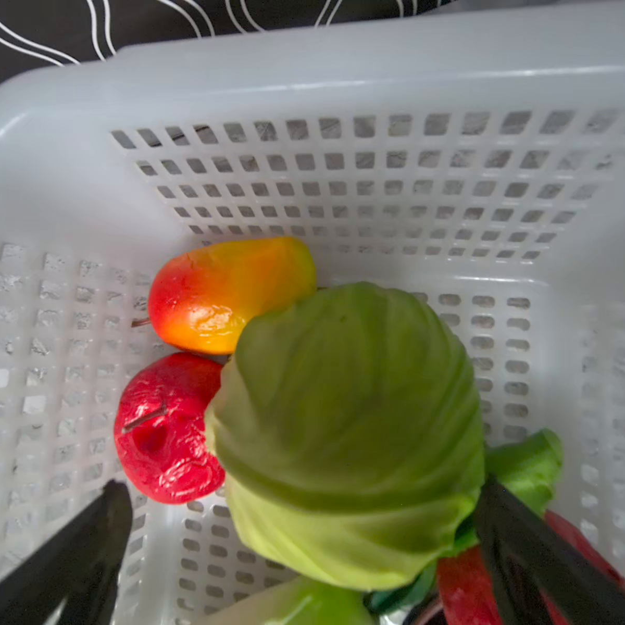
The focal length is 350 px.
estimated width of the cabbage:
8.5 cm
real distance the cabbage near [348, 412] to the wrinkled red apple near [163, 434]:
8.6 cm
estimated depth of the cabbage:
9.9 cm
